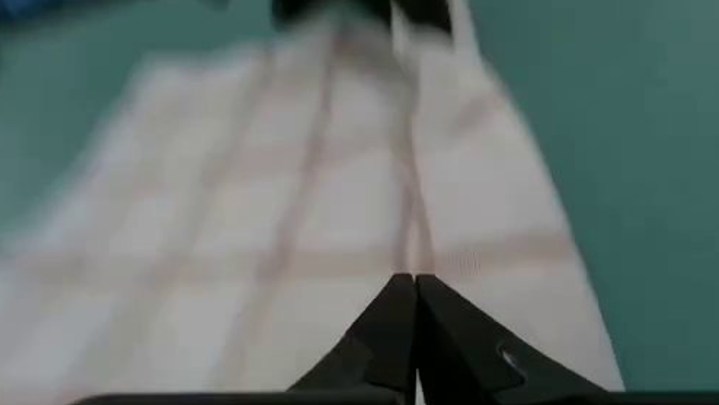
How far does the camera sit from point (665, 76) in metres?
0.213

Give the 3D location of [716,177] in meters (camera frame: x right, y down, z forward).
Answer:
(0.129, -0.009, 0.166)

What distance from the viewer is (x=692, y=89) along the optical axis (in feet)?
0.659

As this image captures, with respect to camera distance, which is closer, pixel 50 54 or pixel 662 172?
pixel 662 172

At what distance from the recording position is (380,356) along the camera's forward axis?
0.067m

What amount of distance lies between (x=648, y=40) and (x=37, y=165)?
39.8 centimetres

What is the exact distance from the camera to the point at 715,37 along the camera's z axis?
21.9cm

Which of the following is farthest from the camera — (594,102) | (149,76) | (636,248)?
(149,76)

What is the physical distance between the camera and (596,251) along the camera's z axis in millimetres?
160

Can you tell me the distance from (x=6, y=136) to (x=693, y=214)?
0.464 metres

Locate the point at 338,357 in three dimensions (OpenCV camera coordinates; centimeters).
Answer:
(-0.3, 2.2, 6.7)

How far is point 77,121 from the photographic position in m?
0.366

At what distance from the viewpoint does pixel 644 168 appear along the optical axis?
179 mm

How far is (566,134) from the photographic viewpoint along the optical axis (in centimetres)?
20.3

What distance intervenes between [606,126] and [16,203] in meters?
0.355

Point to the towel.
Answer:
[264,197]

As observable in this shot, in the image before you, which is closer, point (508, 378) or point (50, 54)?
point (508, 378)
